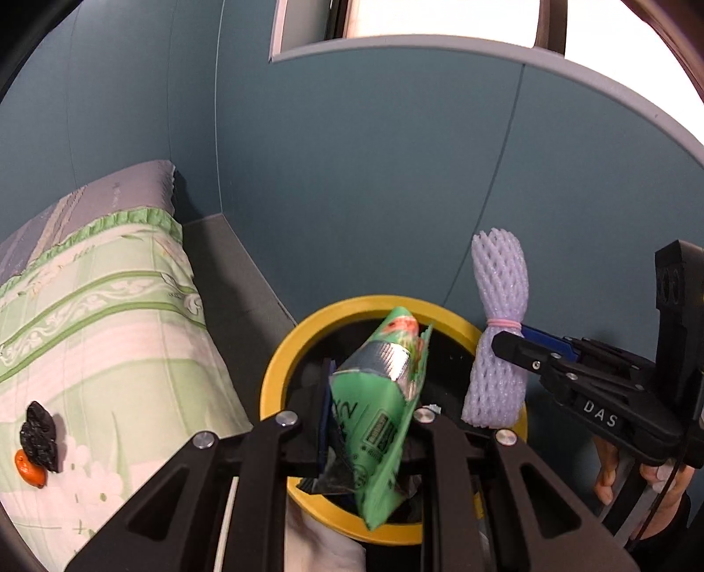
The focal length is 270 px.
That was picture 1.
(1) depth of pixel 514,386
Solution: 15.4 cm
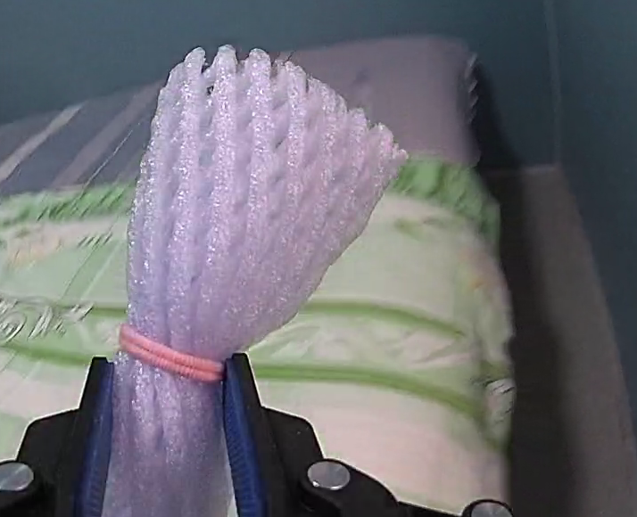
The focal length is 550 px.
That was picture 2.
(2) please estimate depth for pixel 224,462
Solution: 11.3 cm
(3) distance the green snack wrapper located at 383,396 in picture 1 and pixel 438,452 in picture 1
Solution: 2.7 cm
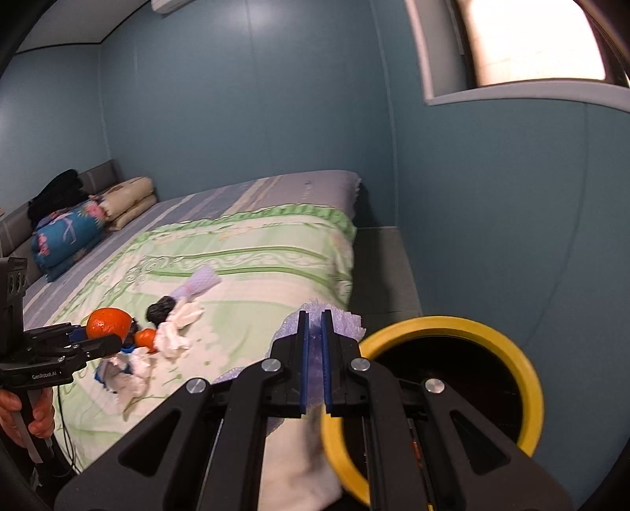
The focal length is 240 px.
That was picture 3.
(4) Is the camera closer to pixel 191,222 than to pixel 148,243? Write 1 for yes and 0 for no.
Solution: 0
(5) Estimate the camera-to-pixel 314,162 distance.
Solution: 160.3 cm
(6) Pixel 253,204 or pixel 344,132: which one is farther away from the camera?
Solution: pixel 344,132
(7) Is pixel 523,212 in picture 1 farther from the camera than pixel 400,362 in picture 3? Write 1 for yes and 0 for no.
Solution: 0
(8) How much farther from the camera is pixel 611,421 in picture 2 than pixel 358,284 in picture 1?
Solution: 36.5 cm
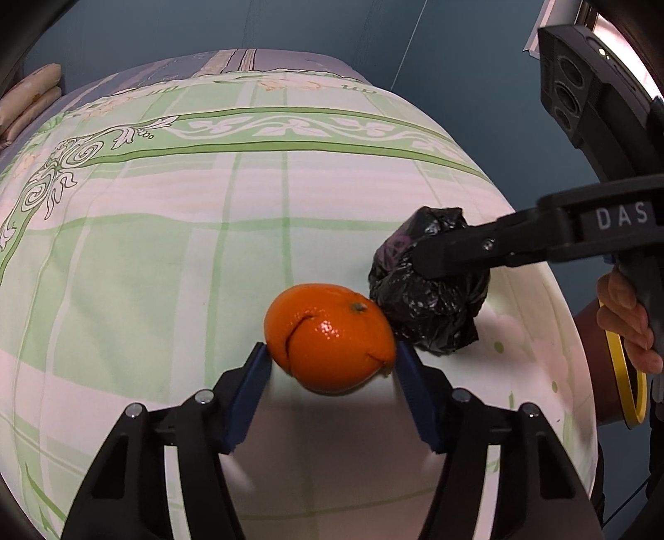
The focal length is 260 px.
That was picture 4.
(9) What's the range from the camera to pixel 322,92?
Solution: 30.3 cm
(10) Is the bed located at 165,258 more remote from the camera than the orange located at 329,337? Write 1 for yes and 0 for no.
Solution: 1
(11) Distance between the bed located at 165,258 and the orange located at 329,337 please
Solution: 11.5 cm
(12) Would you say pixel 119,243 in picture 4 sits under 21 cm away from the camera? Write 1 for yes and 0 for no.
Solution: 1
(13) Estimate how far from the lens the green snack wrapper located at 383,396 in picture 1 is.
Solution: 8.4 cm
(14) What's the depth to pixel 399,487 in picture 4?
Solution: 9.1 cm
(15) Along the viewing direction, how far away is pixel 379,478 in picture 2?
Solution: 38.9 cm
